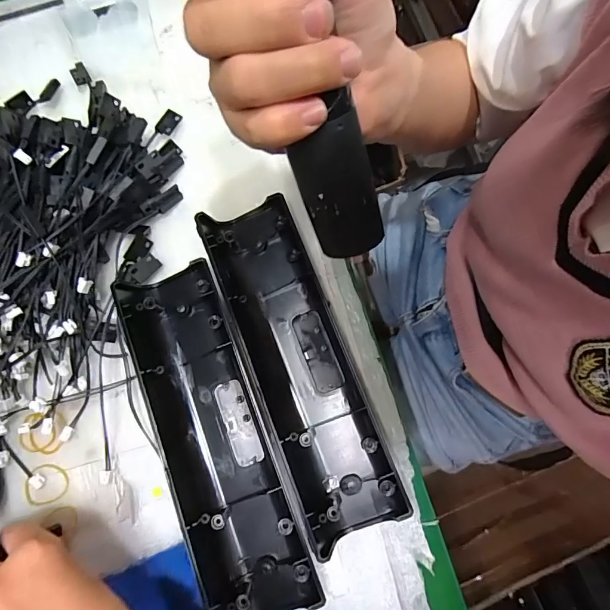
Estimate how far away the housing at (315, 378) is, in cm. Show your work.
Edge pixels: (248, 213), (361, 529)
Physical span ≈ 24.2 cm
Span in pixels = √((361 - 248)² + (529 - 213)²) = 336 px
Focal length ≈ 400 px
Depth = focal length · physical span / span in pixels = 400 · 24.2 / 336 = 28.8 cm
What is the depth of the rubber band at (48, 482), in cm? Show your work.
Edge pixels: (24, 485), (69, 485)
Physical span ≈ 3.2 cm
Span in pixels = 69 - 24 = 45 px
Depth = focal length · physical span / span in pixels = 400 · 3.2 / 45 = 28.4 cm
